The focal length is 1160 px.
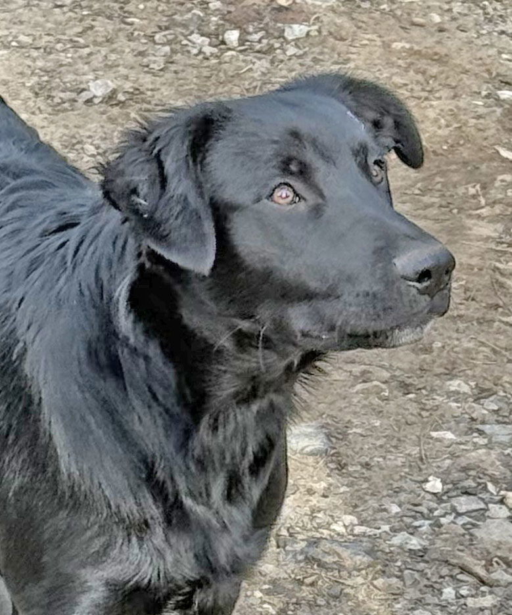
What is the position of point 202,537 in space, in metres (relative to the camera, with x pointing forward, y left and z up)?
(2.97, 0.14, -0.59)

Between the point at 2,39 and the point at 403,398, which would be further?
the point at 2,39

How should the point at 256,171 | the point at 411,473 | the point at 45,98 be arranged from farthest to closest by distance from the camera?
the point at 45,98, the point at 411,473, the point at 256,171

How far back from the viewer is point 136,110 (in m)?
6.00

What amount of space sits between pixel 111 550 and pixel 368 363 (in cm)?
204

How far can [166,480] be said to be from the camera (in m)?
2.89

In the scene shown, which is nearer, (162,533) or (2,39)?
(162,533)

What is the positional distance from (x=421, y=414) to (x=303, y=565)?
0.90 meters

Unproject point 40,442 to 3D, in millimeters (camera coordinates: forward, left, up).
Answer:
(2883, 533, -334)

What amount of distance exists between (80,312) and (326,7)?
4.38 m

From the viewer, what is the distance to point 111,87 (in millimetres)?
6148

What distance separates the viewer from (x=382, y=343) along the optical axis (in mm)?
2752

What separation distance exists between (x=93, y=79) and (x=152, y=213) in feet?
12.3

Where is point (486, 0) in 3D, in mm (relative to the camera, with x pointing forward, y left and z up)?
(6980, -1378, 1837)

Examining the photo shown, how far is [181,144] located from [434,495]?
1.98 m

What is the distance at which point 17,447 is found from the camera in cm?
292

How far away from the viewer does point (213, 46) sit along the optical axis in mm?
6480

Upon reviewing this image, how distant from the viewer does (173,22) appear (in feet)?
21.7

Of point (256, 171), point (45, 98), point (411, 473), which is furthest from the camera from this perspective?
point (45, 98)

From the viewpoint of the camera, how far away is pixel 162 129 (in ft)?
9.02

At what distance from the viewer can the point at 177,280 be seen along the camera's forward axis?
2754 mm

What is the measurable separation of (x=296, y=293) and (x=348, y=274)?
14 centimetres
